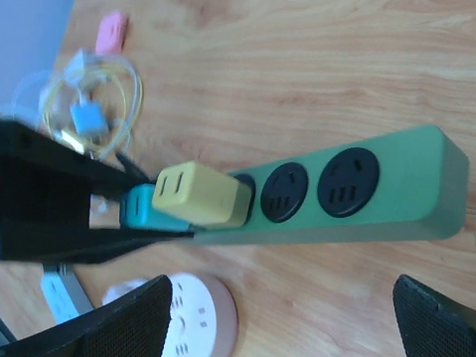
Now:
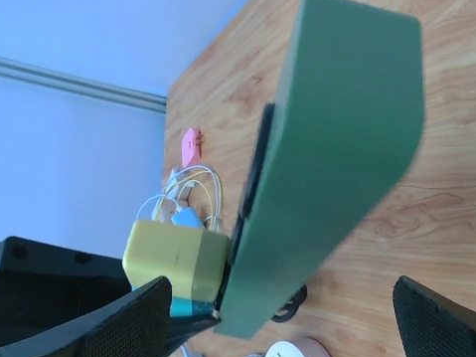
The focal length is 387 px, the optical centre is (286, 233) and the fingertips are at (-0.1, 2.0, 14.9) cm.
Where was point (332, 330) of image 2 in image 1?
[240, 275]
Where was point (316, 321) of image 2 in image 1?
[224, 263]
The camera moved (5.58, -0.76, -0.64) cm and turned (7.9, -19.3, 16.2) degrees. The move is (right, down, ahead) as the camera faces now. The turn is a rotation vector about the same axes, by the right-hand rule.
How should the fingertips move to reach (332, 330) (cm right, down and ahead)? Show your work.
Match in image 1: (240, 275)
Lens distortion: small
With the camera's turn undone = (240, 275) rotated by (-7.9, 19.3, -16.2) degrees = (393, 324)
Parallax in x = 393 - 332 = 61 px
Pixels from centre = 393 - 286 = 107 px
Depth = (focal length * move right - pixels from centre * move ahead) / parallax = (387 * 5.58 - 107 * (-0.64)) / 61 = (2159.46 - (-68.48)) / 61 = 2227.94 / 61 = 36.5 cm
Right of the camera = (x - centre x) * depth / focal length = (332 - 286) * 36.5 / 387 = 4.3 cm
Down from the camera = (y - centre y) * depth / focal length = (330 - 233) * 36.5 / 387 = 9.1 cm
From the fingertips = (right, down, depth) - fingertips = (4.3, 9.1, 36.5) - (-0.1, 2.0, 14.9) = (4.4, 7.1, 21.6) cm
Would closing now pinch that exact spot? no
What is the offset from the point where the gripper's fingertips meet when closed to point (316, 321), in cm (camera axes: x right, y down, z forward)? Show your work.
Match in image 1: (224, 263)
Lens distortion: small
With the camera's turn undone = (224, 263) rotated by (-7.9, 19.3, -16.2) degrees = (373, 316)
Parallax in x = 373 - 316 = 57 px
Pixels from centre = 373 - 286 = 87 px
Depth = (focal length * move right - pixels from centre * move ahead) / parallax = (387 * 5.58 - 87 * (-0.64)) / 57 = (2159.46 - (-55.68)) / 57 = 2215.14 / 57 = 38.9 cm
Right of the camera = (x - centre x) * depth / focal length = (316 - 286) * 38.9 / 387 = 3.0 cm
Down from the camera = (y - centre y) * depth / focal length = (321 - 233) * 38.9 / 387 = 8.8 cm
From the fingertips = (right, down, depth) - fingertips = (3.0, 8.8, 38.9) - (-0.1, 2.0, 14.9) = (3.1, 6.8, 24.0) cm
Would closing now pinch that exact spot? no
